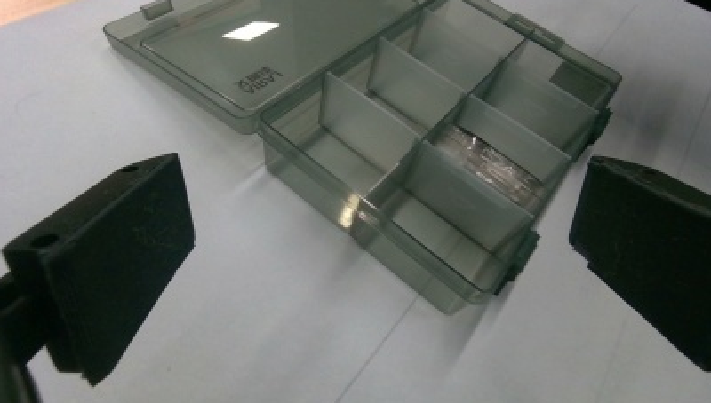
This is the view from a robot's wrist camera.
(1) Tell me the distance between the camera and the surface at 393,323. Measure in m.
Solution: Around 0.181m
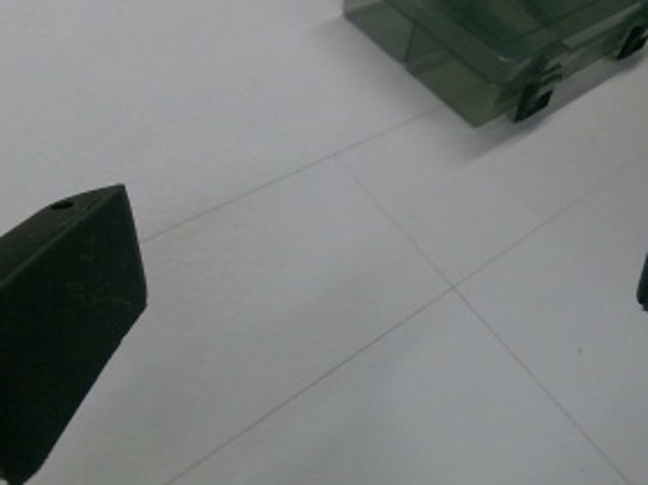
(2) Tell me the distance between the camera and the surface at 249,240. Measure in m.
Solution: Around 0.230m
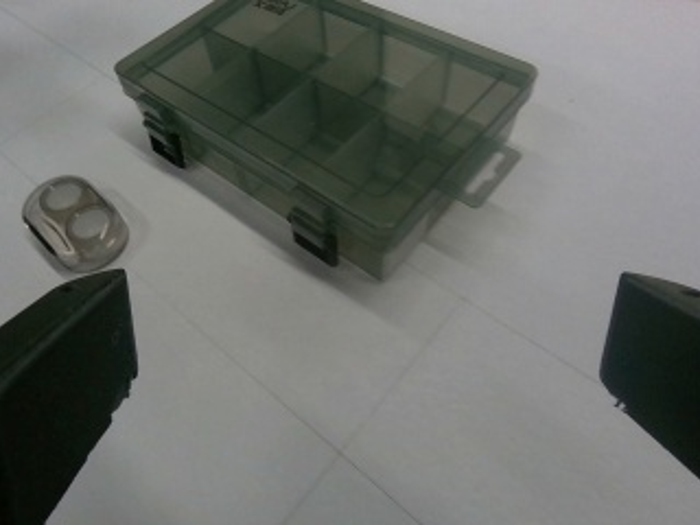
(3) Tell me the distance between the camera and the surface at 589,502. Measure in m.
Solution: Around 0.187m
